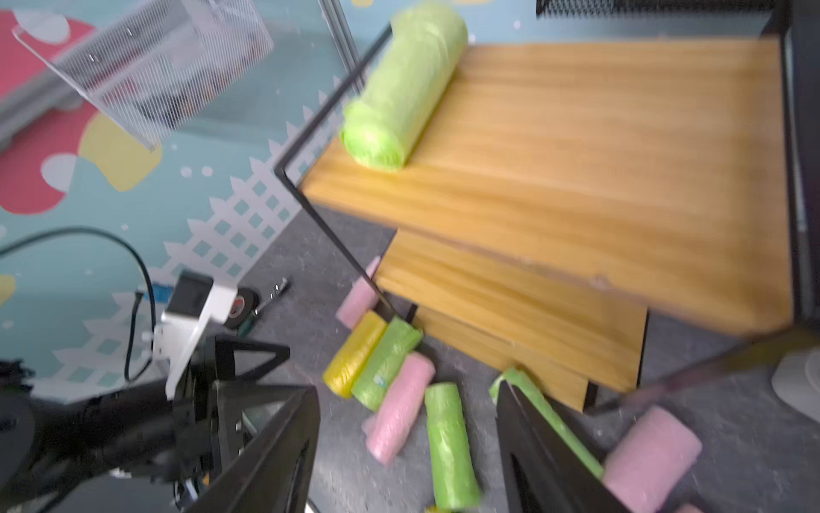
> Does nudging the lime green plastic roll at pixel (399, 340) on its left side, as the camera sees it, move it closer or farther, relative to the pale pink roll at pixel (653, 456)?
Closer.
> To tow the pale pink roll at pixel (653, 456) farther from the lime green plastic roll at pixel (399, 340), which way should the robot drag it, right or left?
Right.
